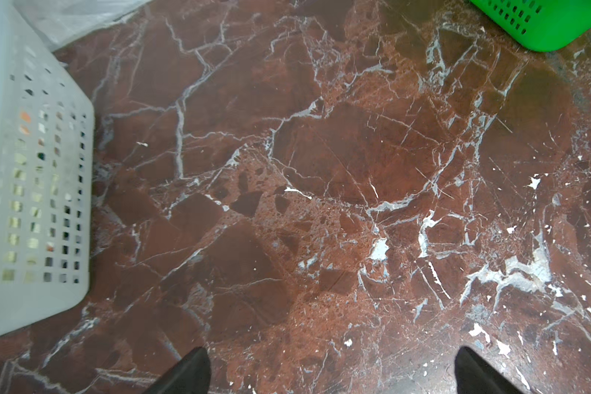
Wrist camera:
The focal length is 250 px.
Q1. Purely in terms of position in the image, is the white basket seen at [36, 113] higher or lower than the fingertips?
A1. The white basket seen at [36, 113] is higher in the image.

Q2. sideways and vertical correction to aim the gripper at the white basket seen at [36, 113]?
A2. Shift it 21.9cm left and 7.2cm up.

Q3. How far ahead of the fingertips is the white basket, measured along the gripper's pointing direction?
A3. It's 14.1cm.

